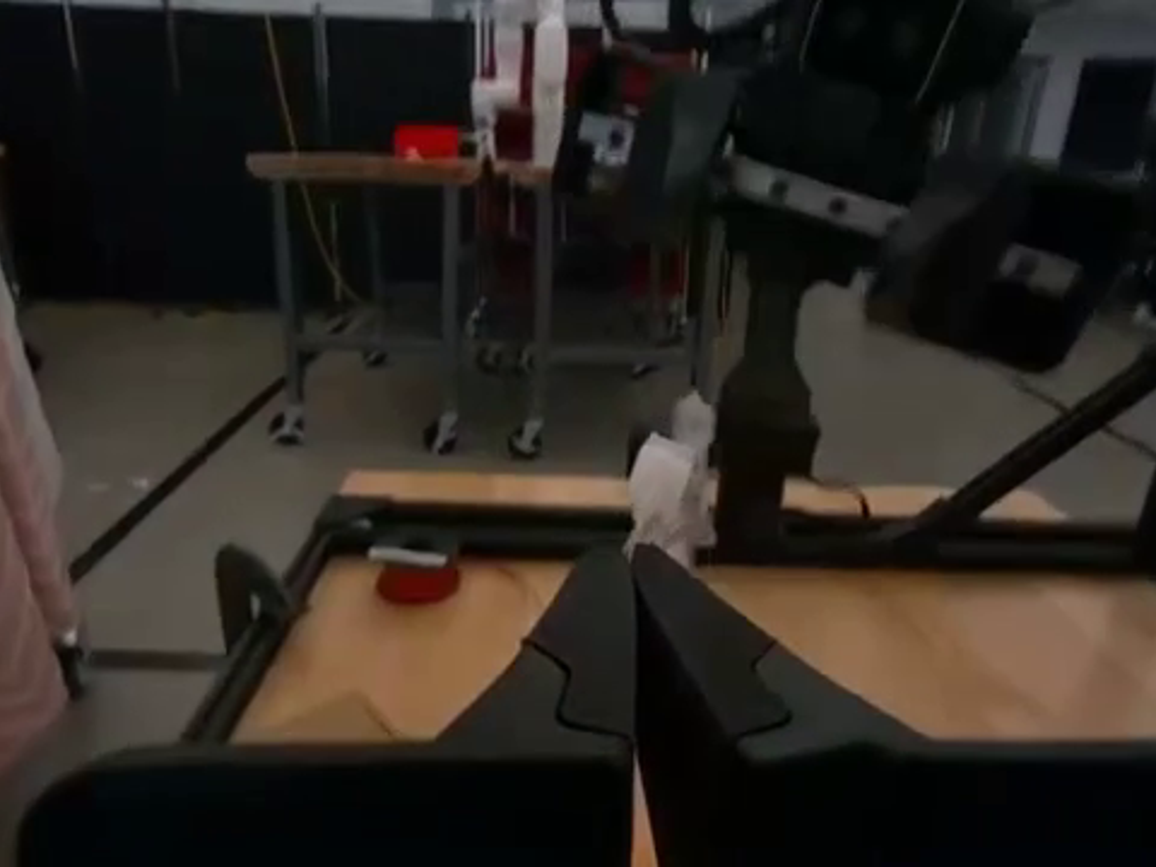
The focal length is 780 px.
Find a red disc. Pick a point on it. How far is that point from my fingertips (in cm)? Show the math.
Where the fingertips would meet: at (631, 576), depth ≈ 11.0 cm
Red disc: at (413, 586), depth ≈ 59.5 cm
Ahead = object depth - fingertip depth = 59.5 - 11.0 = 48.5 cm
Right of the fingertips ≈ -12.1 cm
Down from the fingertips ≈ 9.3 cm
Total distance = sqrt(ahead^2 + right^2 + down^2) = sqrt(48.5^2 + (-12.1)^2 + 9.3^2) = 50.8 cm
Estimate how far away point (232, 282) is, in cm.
421.7
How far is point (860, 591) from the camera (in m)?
0.633
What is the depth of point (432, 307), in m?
3.456
